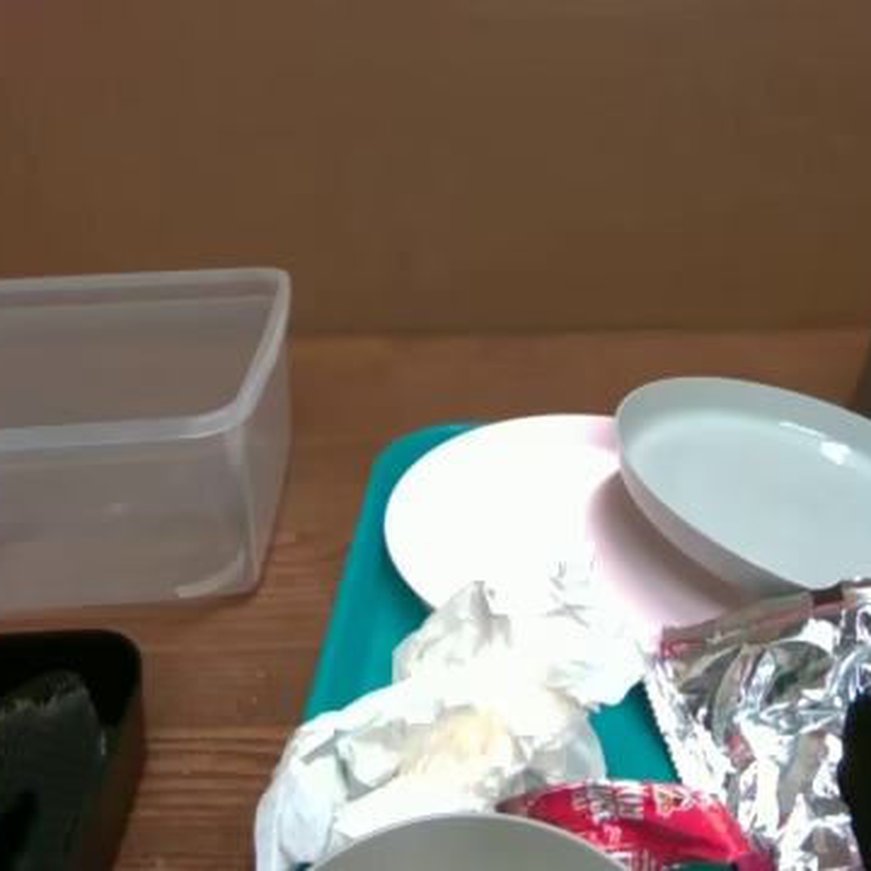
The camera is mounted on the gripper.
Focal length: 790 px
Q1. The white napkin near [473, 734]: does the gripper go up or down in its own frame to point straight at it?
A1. down

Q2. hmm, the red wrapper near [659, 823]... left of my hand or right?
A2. right

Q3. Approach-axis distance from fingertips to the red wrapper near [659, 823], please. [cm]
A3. 9.1 cm

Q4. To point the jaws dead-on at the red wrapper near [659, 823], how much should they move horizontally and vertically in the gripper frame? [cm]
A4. 5.7 cm to the right and 13.7 cm down

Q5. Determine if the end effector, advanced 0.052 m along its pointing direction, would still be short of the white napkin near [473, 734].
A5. yes

